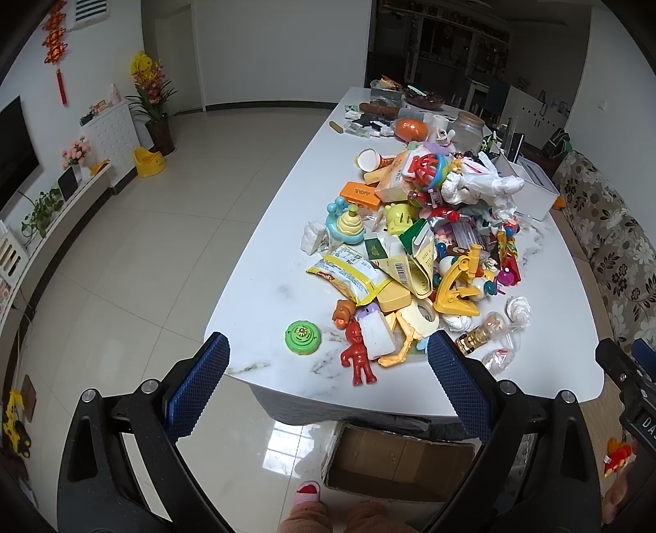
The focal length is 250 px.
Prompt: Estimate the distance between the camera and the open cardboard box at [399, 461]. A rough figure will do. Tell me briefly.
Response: 73 cm or so.

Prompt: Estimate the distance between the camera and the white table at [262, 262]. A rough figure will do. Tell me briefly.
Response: 40 cm or so.

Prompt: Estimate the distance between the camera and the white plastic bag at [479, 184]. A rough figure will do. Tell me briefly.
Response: 27 cm or so.

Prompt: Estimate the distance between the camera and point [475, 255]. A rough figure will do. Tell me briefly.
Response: 28 cm or so.

